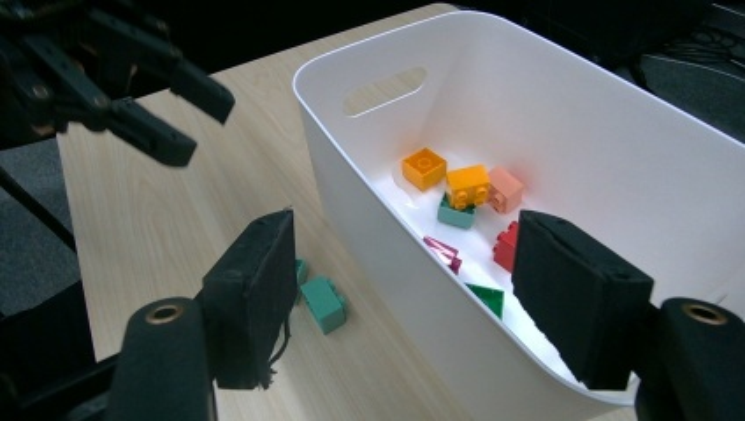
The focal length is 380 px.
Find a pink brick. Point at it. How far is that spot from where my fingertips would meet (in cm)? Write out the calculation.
Where the fingertips would meet: at (401, 239), depth ≈ 11.2 cm
Pink brick: at (506, 190), depth ≈ 33.3 cm
Ahead = object depth - fingertip depth = 33.3 - 11.2 = 22.1 cm
Right of the fingertips ≈ 11.0 cm
Down from the fingertips ≈ -2.7 cm
Distance = sqrt(ahead^2 + right^2 + down^2) = sqrt(22.1^2 + 11.0^2 + (-2.7)^2) = 24.8 cm
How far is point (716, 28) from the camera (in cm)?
169.6
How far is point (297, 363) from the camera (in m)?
0.280
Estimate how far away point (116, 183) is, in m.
0.395
